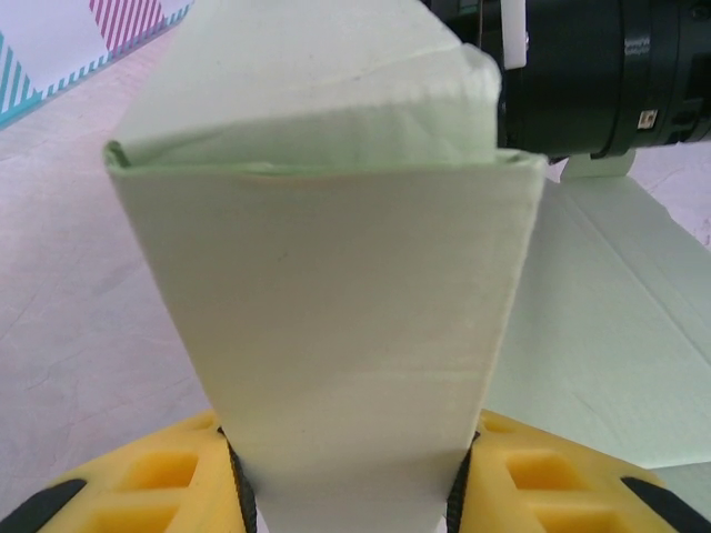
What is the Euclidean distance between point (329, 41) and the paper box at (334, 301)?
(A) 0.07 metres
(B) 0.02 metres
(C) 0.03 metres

C

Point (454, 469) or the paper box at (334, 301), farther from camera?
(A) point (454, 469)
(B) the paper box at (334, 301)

A

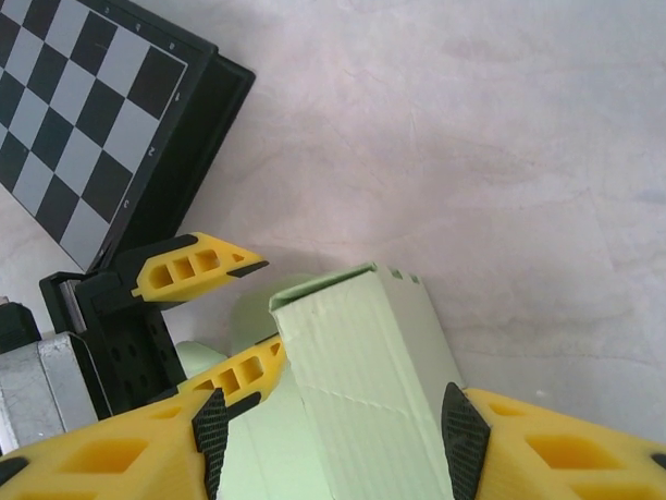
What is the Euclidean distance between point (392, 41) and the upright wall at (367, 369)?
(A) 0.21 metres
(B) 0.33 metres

A

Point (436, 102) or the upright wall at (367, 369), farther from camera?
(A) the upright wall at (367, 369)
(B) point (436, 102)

B

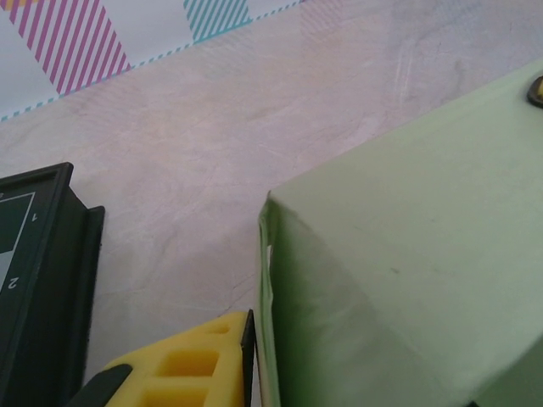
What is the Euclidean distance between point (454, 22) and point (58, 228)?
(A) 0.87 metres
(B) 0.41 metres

B

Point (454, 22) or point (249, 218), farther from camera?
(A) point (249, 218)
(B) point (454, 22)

B

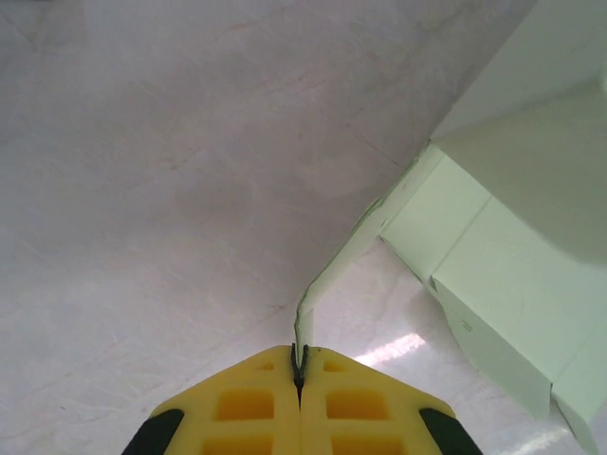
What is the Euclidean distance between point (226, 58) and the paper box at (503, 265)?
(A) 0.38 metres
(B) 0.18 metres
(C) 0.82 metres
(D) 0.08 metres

B

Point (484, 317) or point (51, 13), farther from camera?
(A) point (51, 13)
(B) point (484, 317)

B

